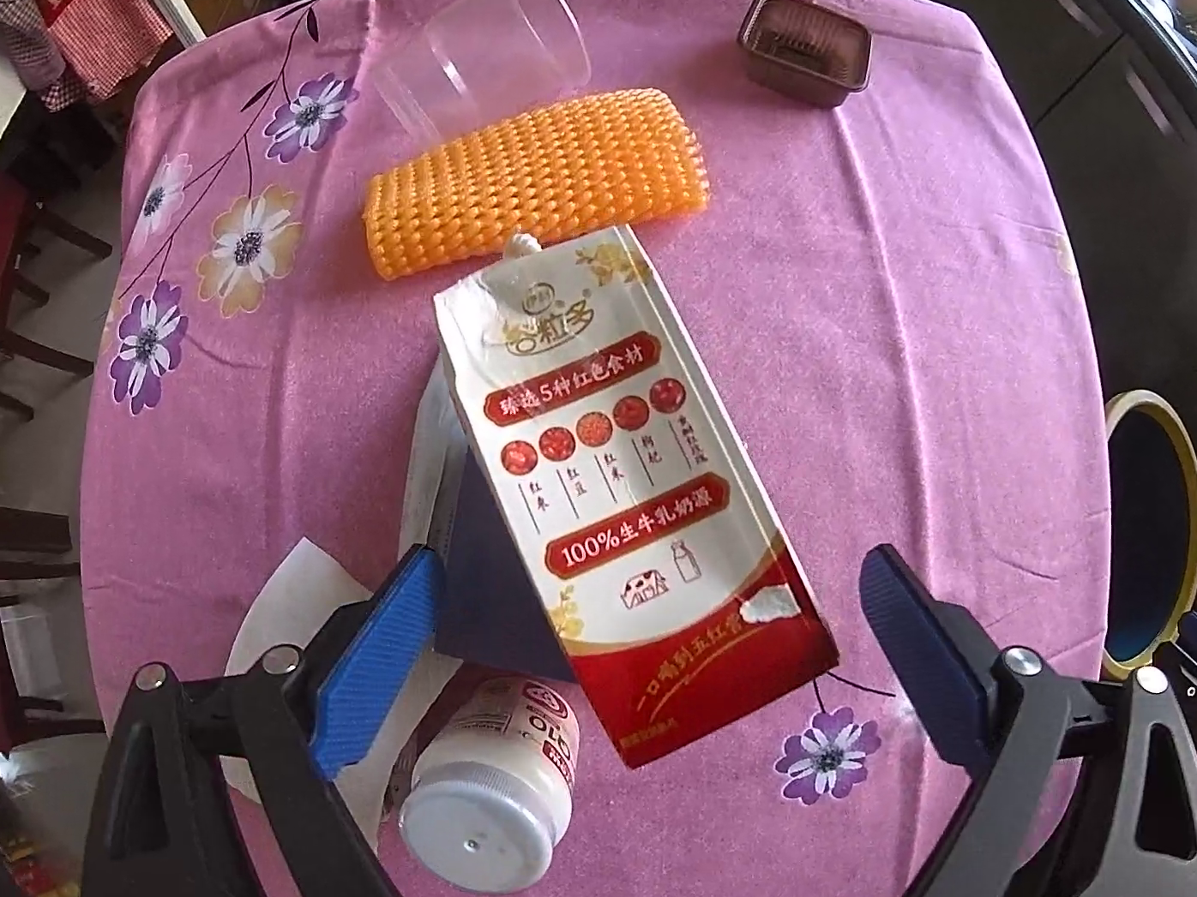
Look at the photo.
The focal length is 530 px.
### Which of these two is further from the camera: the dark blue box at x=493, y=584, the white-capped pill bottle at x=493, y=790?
The dark blue box sits farther back.

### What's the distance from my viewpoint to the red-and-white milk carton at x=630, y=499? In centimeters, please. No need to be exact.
About 11 centimeters.

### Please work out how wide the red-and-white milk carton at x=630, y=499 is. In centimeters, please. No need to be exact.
My estimate is 5 centimeters.

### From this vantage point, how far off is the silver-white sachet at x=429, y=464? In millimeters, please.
167 millimeters from the camera.

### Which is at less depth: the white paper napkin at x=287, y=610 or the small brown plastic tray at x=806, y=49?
The white paper napkin is nearer the lens.

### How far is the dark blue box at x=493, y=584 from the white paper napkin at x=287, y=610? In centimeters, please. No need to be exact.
Close to 11 centimeters.

